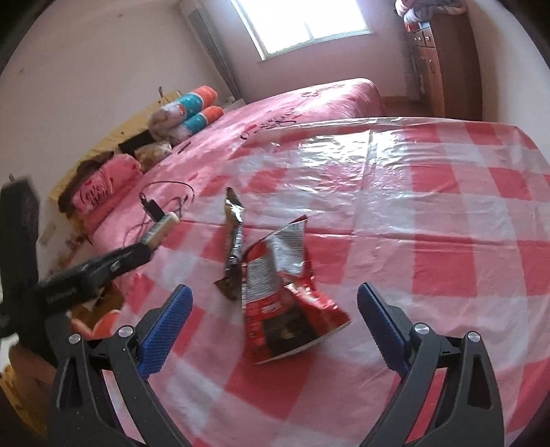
The camera is separated from the point at <138, 83> by one hundred sixty centimetres.
Measured from the camera, the point at <219, 275> is twenty-one centimetres away.
The distance of the point at <424, 101> from the point at <254, 242> is about two hundred forty-three centimetres.
